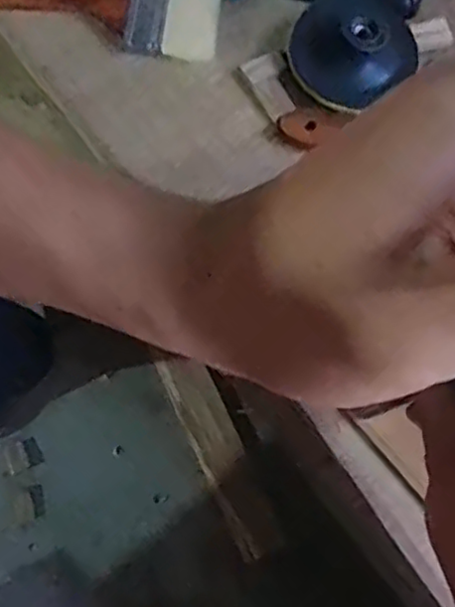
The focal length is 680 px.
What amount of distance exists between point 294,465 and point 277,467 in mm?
17

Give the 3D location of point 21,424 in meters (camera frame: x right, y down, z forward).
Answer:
(-0.207, 0.122, 0.672)

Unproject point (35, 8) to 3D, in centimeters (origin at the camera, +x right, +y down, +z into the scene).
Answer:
(-13.7, -21.0, 48.8)

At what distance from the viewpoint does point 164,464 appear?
2.238ft

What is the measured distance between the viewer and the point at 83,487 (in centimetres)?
66.9

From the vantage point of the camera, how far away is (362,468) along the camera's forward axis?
391mm

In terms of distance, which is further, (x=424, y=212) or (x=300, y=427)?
(x=300, y=427)

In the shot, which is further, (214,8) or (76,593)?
(76,593)

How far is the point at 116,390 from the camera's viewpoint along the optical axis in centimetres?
69.5

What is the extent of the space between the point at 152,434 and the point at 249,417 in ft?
0.332

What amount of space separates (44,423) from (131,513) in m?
0.125

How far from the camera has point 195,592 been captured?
0.646m

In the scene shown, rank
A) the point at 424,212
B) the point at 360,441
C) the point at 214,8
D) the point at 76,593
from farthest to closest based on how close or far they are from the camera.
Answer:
the point at 76,593, the point at 214,8, the point at 360,441, the point at 424,212

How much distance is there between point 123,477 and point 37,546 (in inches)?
4.11

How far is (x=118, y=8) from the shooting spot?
1.564 ft

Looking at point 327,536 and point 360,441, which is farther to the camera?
point 327,536

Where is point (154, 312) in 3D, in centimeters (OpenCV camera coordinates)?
(-1.9, 0.3, 17.5)

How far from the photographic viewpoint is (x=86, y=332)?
673mm

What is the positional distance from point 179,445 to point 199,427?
27 millimetres

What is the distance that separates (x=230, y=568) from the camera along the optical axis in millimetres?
654

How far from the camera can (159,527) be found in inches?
26.23

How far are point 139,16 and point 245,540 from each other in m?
0.478

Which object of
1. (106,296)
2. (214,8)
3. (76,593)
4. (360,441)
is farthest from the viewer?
(76,593)
